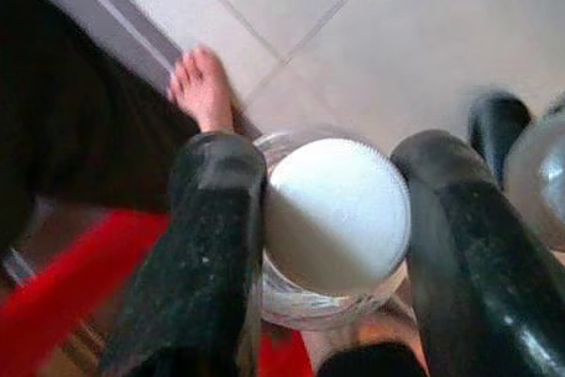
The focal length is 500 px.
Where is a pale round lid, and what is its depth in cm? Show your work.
Location: (336, 208)
Endpoints: (337, 139), (337, 294)
Size in the image = 294 - 139 = 155 px
Physical size ≈ 2.8 cm
Depth = focal length · physical size / size in the image = 500 · 2.8 / 155 = 9.0 cm
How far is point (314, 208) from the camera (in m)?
0.086
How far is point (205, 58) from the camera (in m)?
0.669
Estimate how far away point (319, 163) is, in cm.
8.9
